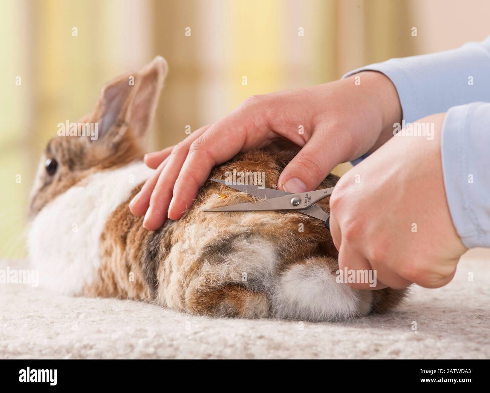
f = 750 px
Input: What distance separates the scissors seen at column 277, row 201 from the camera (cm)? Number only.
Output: 46.2
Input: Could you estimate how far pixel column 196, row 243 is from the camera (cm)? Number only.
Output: 47.6
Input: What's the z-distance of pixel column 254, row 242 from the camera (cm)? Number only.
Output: 46.3
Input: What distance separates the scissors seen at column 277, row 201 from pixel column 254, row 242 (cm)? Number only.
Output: 2.9
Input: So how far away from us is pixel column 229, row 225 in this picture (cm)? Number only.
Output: 46.8
